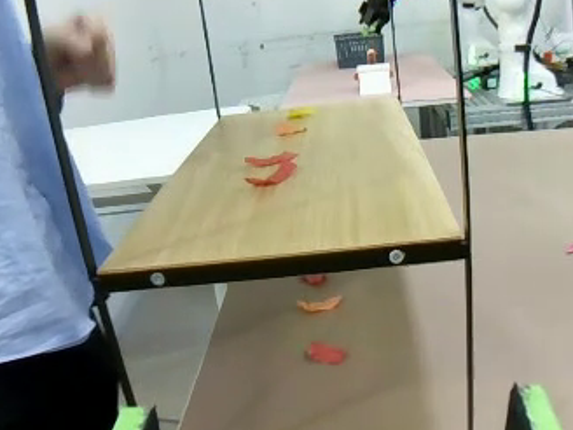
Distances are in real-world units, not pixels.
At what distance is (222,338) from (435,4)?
268.5 cm

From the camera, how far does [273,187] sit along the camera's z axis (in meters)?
0.435

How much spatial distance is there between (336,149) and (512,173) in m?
0.474

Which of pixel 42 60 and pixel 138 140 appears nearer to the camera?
pixel 42 60

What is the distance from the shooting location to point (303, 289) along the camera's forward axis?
2.084ft

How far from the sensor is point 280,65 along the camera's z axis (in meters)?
3.628

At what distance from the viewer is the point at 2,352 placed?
484 millimetres

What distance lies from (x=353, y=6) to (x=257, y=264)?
3400mm

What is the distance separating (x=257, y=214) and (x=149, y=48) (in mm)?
3396

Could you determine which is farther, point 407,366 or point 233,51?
point 233,51

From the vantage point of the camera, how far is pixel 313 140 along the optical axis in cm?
54.5

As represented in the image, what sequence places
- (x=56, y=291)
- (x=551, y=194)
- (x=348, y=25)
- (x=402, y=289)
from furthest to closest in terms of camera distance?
(x=348, y=25) > (x=551, y=194) > (x=402, y=289) > (x=56, y=291)

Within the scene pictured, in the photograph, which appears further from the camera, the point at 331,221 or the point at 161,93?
the point at 161,93

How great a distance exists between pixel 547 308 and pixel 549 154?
481mm

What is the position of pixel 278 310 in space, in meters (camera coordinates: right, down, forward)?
(-0.007, 0.091, 0.602)

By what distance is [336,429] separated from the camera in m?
0.432

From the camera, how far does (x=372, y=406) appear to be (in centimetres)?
45.1

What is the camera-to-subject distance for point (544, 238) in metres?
0.671

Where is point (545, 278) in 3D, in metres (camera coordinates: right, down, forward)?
(0.255, 0.062, 0.587)

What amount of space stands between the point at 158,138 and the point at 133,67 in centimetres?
204.5

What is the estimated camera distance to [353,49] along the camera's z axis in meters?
2.570

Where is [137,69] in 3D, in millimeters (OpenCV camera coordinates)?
(-814, -796, 3335)

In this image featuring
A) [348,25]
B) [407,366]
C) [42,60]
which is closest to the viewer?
[42,60]
